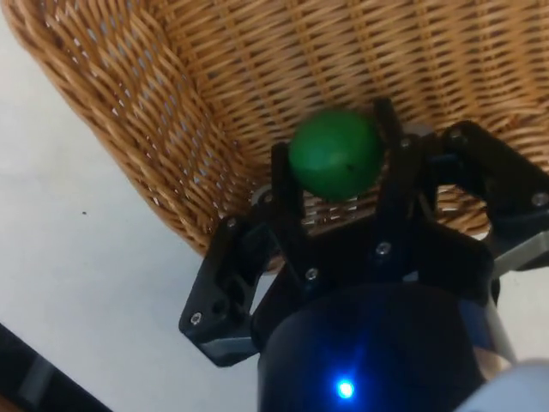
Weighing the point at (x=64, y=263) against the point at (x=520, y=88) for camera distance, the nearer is the point at (x=520, y=88).
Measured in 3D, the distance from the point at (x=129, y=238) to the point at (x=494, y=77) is 0.25 m.
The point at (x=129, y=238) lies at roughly 0.37 m from the camera.
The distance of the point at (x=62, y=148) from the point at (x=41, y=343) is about 0.24 m.
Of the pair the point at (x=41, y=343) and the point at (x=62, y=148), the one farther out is the point at (x=41, y=343).
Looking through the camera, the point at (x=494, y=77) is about 0.24 m away.
